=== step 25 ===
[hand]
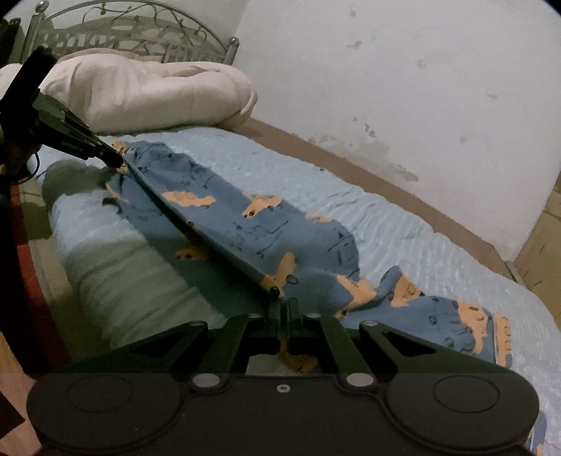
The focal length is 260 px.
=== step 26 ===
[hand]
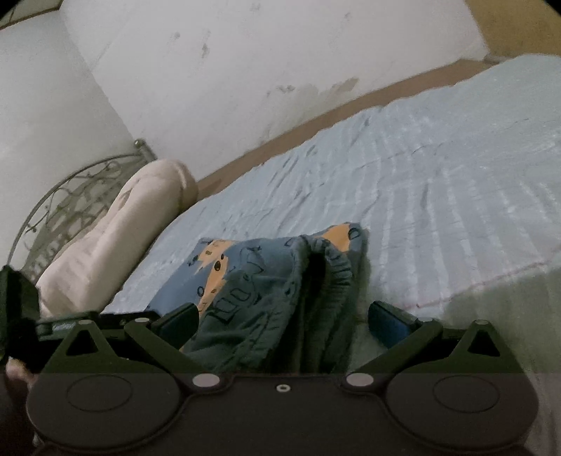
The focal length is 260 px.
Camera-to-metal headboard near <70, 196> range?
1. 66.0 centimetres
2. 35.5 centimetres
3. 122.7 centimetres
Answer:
3. 122.7 centimetres
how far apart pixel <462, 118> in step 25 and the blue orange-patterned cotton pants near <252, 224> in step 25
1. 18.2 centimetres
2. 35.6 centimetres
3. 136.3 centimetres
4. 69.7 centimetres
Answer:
3. 136.3 centimetres
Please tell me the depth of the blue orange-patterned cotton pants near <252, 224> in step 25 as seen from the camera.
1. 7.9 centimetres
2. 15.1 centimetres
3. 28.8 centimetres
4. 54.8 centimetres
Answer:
3. 28.8 centimetres
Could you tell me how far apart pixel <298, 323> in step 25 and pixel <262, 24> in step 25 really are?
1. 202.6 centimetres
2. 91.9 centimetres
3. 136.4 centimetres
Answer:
1. 202.6 centimetres
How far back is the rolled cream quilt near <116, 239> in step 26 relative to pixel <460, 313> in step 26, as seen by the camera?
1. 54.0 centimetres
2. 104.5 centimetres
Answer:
1. 54.0 centimetres
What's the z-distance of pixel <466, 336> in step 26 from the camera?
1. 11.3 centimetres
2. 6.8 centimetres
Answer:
2. 6.8 centimetres
